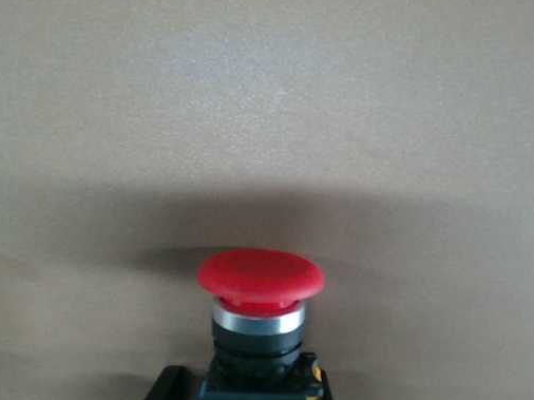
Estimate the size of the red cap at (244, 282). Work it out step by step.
Real size ≈ 3.7 cm
Endpoints: (199, 282), (323, 282)
Apparent size = 323 − 199 = 124 px
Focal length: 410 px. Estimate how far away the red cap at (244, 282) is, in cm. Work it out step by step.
Distance = focal length × real size ÷ apparent size = 410 × 3.7 ÷ 124 = 12.2 cm
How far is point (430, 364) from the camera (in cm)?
15.1
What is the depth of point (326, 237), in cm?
14.2
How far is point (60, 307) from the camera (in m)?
0.147
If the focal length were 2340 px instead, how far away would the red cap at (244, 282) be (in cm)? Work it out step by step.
Distance = focal length × real size ÷ apparent size = 2340 × 3.7 ÷ 124 = 69.8 cm
